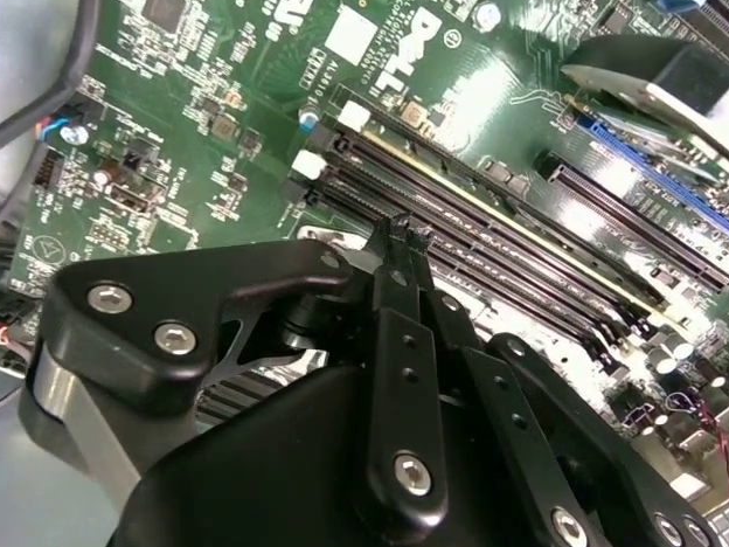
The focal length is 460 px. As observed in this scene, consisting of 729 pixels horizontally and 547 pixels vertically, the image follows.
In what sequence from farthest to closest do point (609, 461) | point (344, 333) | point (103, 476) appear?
1. point (344, 333)
2. point (609, 461)
3. point (103, 476)

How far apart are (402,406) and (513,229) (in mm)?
114

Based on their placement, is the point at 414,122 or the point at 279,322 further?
the point at 414,122

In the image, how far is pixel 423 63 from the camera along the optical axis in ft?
0.482

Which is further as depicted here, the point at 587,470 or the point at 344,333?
the point at 344,333

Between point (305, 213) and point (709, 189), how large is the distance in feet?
0.401

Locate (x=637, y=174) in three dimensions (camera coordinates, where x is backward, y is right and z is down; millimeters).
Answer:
(-166, 98, -36)

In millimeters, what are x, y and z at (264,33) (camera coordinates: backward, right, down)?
(-142, -31, -75)

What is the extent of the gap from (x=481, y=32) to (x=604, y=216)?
0.250 feet

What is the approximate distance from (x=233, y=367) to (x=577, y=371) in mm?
168

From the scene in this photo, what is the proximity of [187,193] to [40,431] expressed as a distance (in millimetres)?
105

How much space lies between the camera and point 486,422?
0.084 meters

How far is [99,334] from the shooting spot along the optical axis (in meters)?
0.067

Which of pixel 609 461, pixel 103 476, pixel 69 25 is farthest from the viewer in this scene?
pixel 69 25

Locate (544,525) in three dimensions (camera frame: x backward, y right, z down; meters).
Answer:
(-0.064, 0.025, 0.035)

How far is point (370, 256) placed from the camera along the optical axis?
0.140m

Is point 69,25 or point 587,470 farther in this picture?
point 69,25

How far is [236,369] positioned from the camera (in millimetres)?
103

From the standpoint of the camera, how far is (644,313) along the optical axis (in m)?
0.182

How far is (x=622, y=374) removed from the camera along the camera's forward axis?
18.6cm

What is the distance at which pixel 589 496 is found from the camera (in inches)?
3.63

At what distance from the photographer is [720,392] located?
20.5 centimetres

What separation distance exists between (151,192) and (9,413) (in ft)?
0.368
